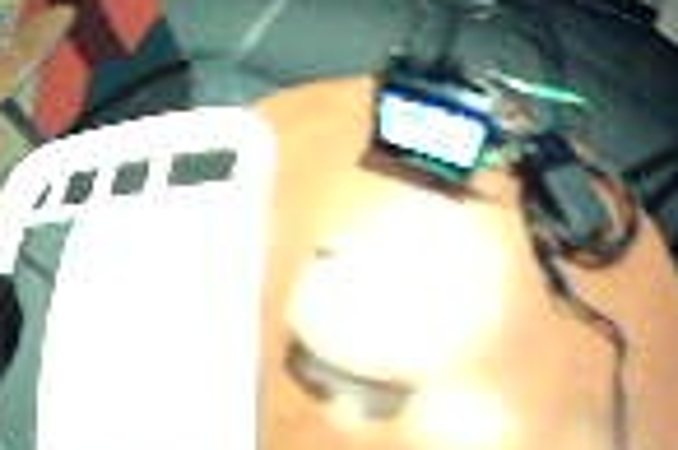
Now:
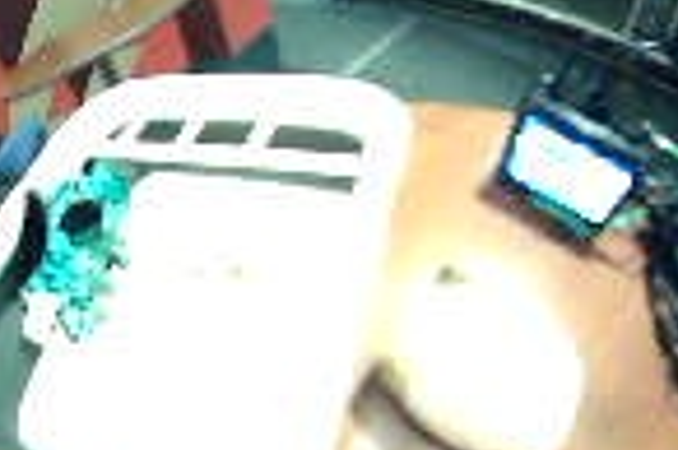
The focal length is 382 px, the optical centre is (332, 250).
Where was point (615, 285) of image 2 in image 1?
[494, 216]
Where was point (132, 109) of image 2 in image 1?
[48, 171]
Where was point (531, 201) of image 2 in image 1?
[406, 160]
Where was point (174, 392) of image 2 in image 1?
[144, 388]
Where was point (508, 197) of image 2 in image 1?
[385, 159]
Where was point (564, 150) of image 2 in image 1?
[422, 113]
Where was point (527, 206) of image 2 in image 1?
[402, 165]
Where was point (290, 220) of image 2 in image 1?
[196, 230]
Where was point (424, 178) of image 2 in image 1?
[307, 159]
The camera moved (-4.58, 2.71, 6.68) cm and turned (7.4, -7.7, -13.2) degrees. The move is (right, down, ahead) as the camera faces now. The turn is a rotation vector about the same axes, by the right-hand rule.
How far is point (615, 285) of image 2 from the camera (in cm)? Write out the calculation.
Same point in image 1: (494, 216)
Lens distortion: too large to triangulate
Depth by eye ≈ 29.2 cm
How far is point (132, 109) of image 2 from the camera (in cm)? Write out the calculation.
Same point in image 1: (48, 171)
Lens distortion: too large to triangulate
Depth by eye ≈ 31.1 cm
